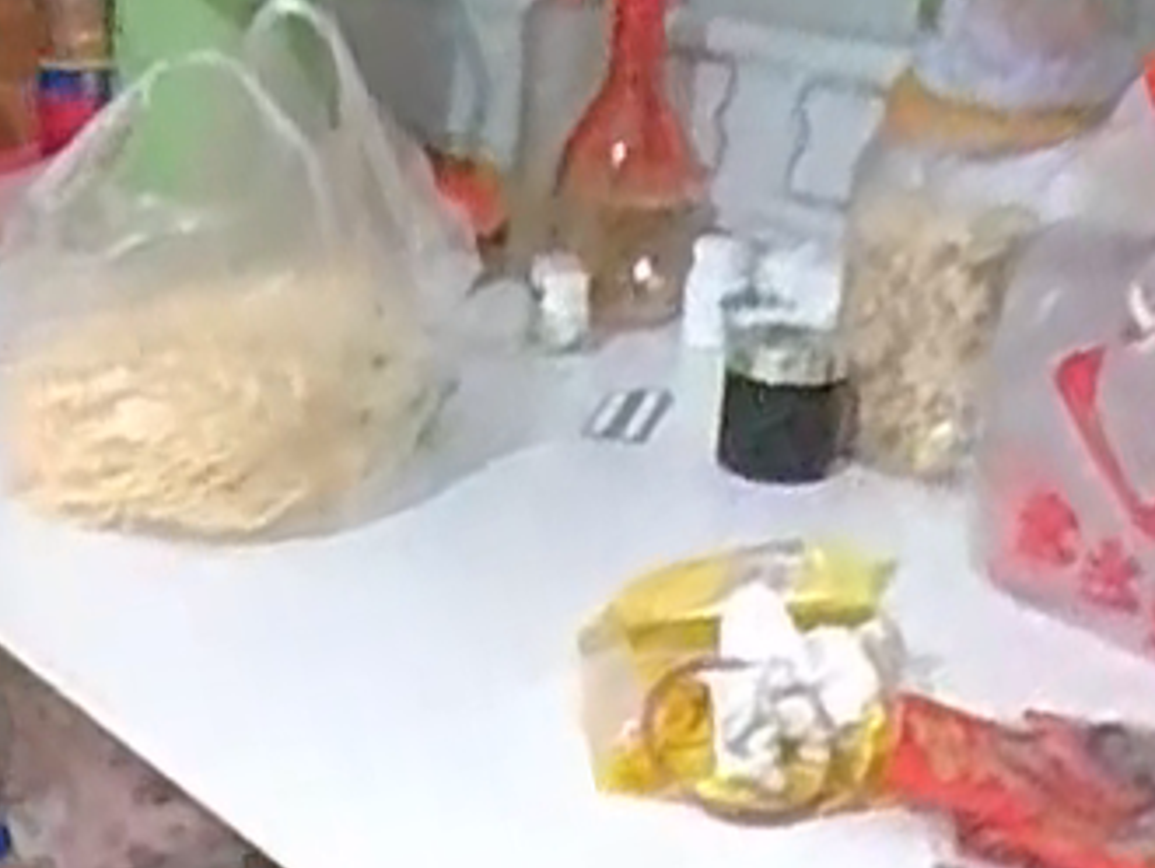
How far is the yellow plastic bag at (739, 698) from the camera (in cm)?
77.2
